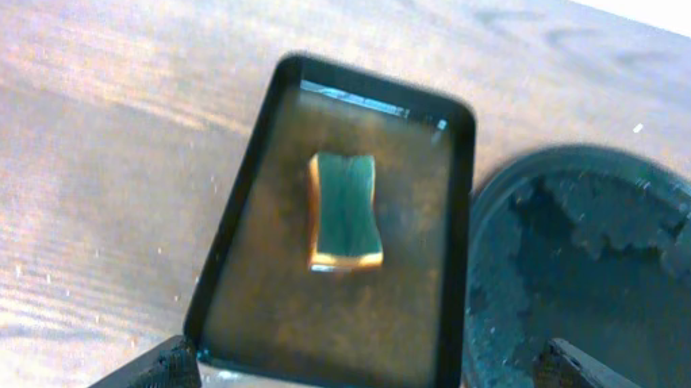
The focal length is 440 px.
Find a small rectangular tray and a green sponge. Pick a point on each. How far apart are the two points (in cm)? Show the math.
Small rectangular tray: at (354, 331), depth ~ 33.2 cm
Green sponge: at (345, 235), depth ~ 33.3 cm
Difference across the image ~ 7.3 cm
Depth difference = 33.3 - 33.2 = 0.1 cm
Distance = sqrt(difference across the image**2 + depth difference**2) = sqrt(7.3**2 + 0.1**2) = 7.3 cm
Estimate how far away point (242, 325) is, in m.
0.316
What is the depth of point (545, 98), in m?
0.499
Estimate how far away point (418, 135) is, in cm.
42.7
